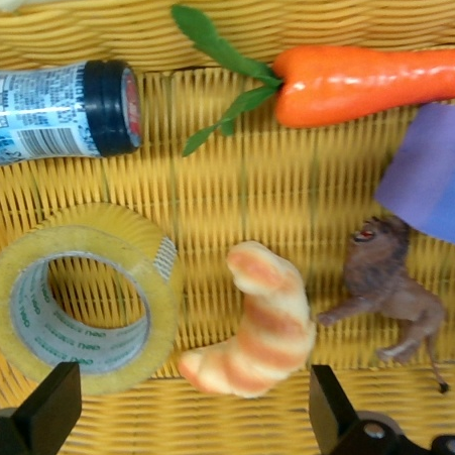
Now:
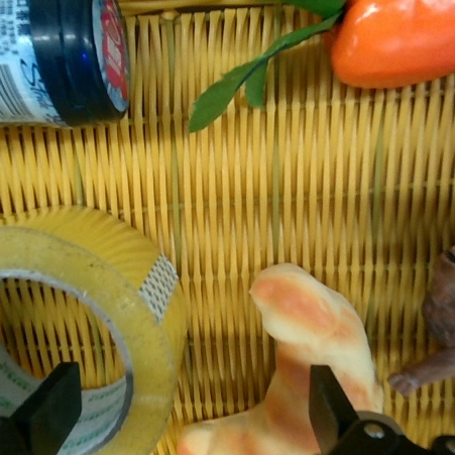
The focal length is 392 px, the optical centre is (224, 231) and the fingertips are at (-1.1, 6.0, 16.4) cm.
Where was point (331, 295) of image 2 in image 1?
[280, 262]
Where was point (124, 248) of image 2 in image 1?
[140, 233]
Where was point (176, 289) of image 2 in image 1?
[175, 259]
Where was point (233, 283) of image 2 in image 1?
[215, 254]
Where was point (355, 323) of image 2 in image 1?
[295, 280]
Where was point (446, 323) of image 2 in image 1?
[353, 280]
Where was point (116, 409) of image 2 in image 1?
[138, 338]
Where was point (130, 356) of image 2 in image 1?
[148, 304]
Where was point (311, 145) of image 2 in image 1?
[267, 160]
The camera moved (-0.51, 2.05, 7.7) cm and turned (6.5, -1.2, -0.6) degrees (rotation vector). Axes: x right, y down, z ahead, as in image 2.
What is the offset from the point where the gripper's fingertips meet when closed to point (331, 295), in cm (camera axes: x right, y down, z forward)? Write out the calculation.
Match in image 1: (280, 262)
Lens distortion: small
Without the rotation = (280, 262) rotated by (-6.5, 1.2, 0.6) degrees = (289, 308)
Parallax in x = 289 - 331 = -42 px
Pixels from centre = 289 - 224 = 65 px
Depth = (focal length · move right - pixels from centre · move ahead) / parallax = (392 · (-0.51) - 65 · 7.7) / (-42) = (-199.92 - 500.5) / (-42) = -700.42 / (-42) = 16.7 cm
Right of the camera = (x - centre x) · depth / focal length = (331 - 224) · 16.7 / 392 = 4.6 cm
Down from the camera = (y - centre y) · depth / focal length = (295 - 231) · 16.7 / 392 = 2.7 cm
From the fingertips = (right, down, depth) - fingertips = (4.6, 2.7, 16.7) - (-1.1, 6.0, 16.4) = (5.7, -3.3, 0.3) cm
Would the fingertips close on that exact spot? no
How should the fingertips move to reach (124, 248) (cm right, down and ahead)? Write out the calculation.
Match in image 1: (140, 233)
Lens distortion: small
Without the rotation = (140, 233) rotated by (-6.5, 1.2, 0.6) degrees = (148, 277)
Parallax in y = 277 - 248 = 29 px
Pixels from centre = 277 - 231 = 46 px
Depth = (focal length · move down - pixels from centre · move ahead) / parallax = (392 · 2.05 - 46 · 7.7) / 29 = (803.6 - 354.2) / 29 = 449.4 / 29 = 15.5 cm
Right of the camera = (x - centre x) · depth / focal length = (124 - 224) · 15.5 / 392 = -4.0 cm
Down from the camera = (y - centre y) · depth / focal length = (248 - 231) · 15.5 / 392 = 0.7 cm
From the fingertips = (right, down, depth) - fingertips = (-4.0, 0.7, 15.5) - (-1.1, 6.0, 16.4) = (-2.9, -5.3, -0.9) cm
Would the fingertips close on that exact spot? no
